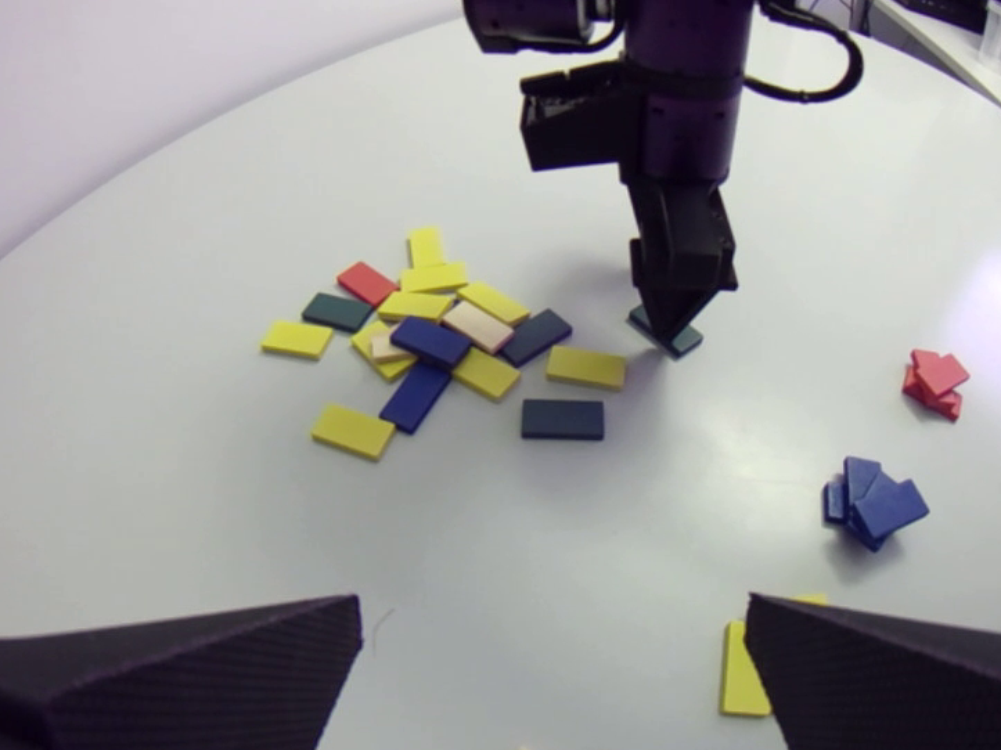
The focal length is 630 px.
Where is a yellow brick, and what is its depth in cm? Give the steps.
Pixel: (584, 367)
Edges: (549, 361), (625, 374)
Apparent size = sqrt((625 - 549)**2 + (374 - 361)**2) = 77 px
Real size ~ 4.2 cm
Depth = focal length * real size / apparent size = 630 * 4.2 / 77 = 34.4 cm
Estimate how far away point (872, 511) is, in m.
0.28
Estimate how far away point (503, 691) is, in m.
0.25
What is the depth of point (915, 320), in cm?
38.4
